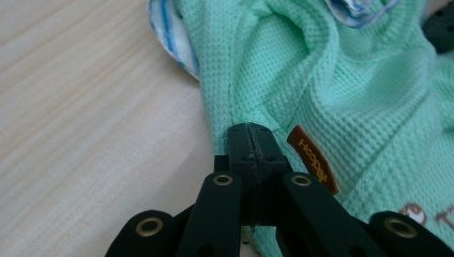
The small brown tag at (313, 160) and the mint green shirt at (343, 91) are 39 millimeters apart.
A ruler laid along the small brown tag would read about 29 millimeters.
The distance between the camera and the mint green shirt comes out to 108 millimeters.
